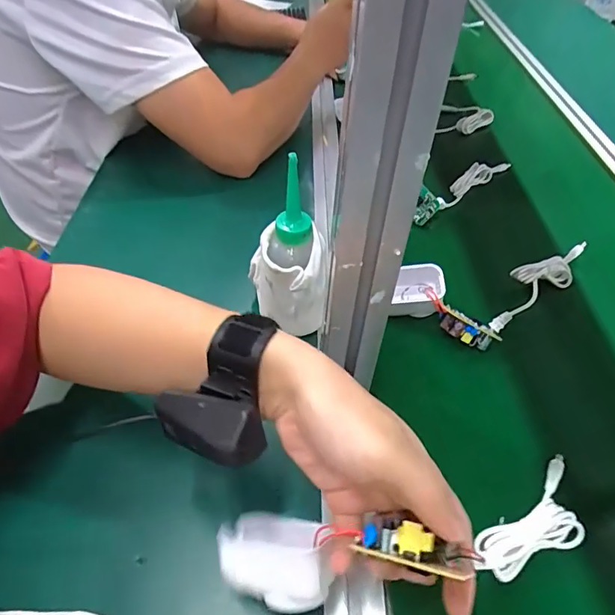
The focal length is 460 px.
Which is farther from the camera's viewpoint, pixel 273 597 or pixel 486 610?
pixel 486 610

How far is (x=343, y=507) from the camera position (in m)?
0.278

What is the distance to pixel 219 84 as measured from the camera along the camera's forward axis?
57.2 cm

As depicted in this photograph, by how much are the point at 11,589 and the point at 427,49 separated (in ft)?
1.307

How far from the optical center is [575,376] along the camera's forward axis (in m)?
0.419

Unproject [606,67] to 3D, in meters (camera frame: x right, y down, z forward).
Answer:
(0.883, -0.708, 1.359)

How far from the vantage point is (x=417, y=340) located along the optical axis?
1.531ft

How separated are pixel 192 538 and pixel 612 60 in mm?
1682

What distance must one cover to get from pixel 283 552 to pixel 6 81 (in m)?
0.664

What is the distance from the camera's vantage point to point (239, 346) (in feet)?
0.904

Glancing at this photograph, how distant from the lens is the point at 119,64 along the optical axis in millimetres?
542

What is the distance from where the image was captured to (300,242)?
377 mm

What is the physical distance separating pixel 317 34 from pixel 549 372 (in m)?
0.592

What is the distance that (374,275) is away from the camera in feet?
0.926

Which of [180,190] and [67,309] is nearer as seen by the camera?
[67,309]

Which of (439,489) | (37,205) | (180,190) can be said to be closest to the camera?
(439,489)

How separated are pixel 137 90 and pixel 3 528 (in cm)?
47.8

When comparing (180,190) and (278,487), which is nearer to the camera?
(278,487)

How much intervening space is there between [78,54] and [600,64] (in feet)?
4.812

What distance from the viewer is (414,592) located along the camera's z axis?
0.351 meters

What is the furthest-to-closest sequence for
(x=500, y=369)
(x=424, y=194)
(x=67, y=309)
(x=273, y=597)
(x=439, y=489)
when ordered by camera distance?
(x=424, y=194) → (x=500, y=369) → (x=67, y=309) → (x=273, y=597) → (x=439, y=489)

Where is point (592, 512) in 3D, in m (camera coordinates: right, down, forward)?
(0.258, 0.186, 0.415)

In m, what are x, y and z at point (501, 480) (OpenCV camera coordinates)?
(0.181, 0.162, 0.429)
